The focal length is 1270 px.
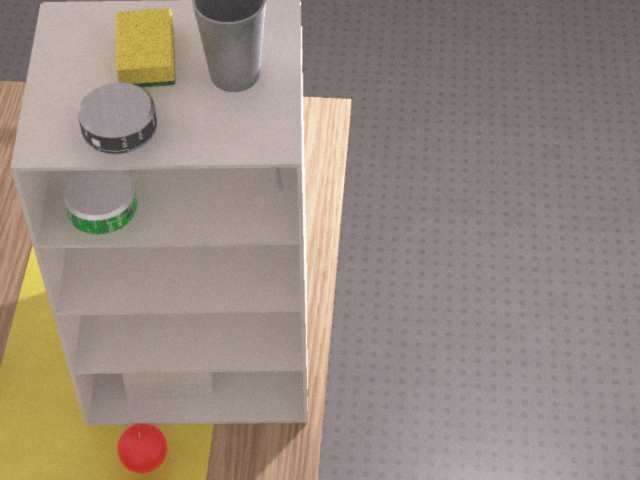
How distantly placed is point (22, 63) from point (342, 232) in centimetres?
101.4

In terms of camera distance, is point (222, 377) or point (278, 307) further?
point (222, 377)

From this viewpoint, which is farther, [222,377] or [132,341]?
[222,377]

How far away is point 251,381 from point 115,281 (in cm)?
31.9

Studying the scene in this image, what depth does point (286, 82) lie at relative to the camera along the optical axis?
148.1 centimetres

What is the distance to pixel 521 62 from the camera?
334.3 centimetres

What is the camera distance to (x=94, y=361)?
1.730m

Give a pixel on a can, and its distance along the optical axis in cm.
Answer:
(100, 201), 150.3 cm

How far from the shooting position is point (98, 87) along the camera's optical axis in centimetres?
142.8

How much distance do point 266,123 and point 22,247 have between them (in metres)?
0.742

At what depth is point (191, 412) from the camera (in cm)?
183.8

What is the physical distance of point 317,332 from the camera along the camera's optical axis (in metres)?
1.933

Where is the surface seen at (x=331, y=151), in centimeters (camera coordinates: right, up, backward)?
(2.0, 15.0, -216.6)

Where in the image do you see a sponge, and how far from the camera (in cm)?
[145,48], 147.1 cm

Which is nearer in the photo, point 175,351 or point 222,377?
point 175,351

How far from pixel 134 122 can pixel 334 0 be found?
2.186m

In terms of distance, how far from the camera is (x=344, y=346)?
278.5 centimetres

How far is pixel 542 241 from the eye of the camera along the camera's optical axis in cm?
296.7

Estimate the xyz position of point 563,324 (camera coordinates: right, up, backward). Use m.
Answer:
(0.539, -0.187, -2.819)
